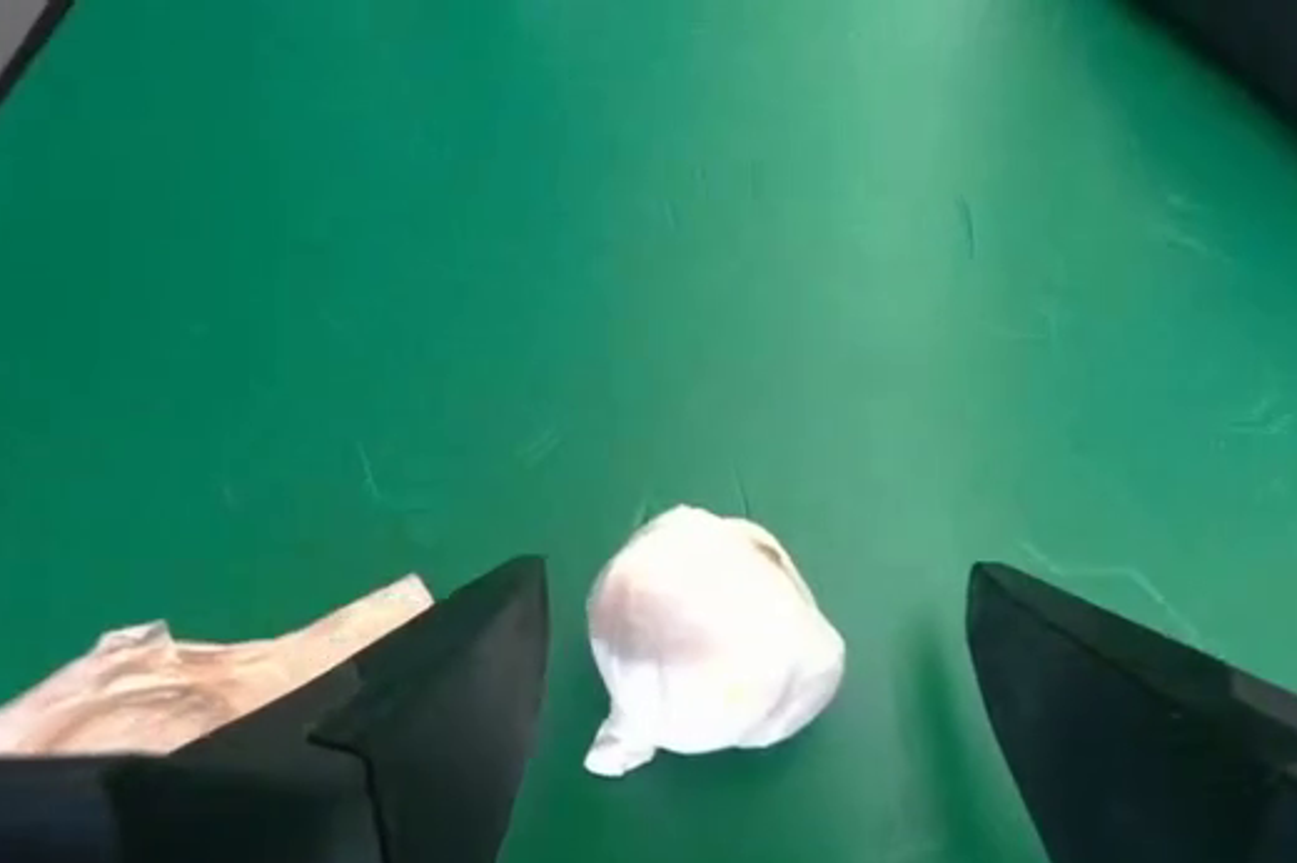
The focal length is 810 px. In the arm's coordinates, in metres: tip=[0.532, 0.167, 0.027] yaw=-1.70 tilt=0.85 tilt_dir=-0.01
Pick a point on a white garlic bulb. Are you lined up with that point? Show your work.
White garlic bulb: at (709, 662)
Spot straight below the gripper: (770, 590)
Gap right in the image ≈ -0.008 m
Gap up in the image ≈ -0.010 m
Image right, in the arm's axes = (cos(yaw), sin(yaw)) = (cos(-1.70), sin(-1.70)) = (-0.129, -0.992)
Image up, in the arm's axes = (-sin(yaw), cos(yaw)) = (0.992, -0.129)
Move = gap right * image right + gap up * image up = -0.008 * (-0.129, -0.992) + (-0.010) * (0.992, -0.129) = (-0.009, 0.009) m
New position = tip + move = (0.532, 0.167) + (-0.009, 0.009) = (0.523, 0.176) m
Distance to move = sqrt((-0.009)^2 + 0.009^2) = 0.013 m
Lined up (within 0.02 m)? 0.013 < 0.02, so yes
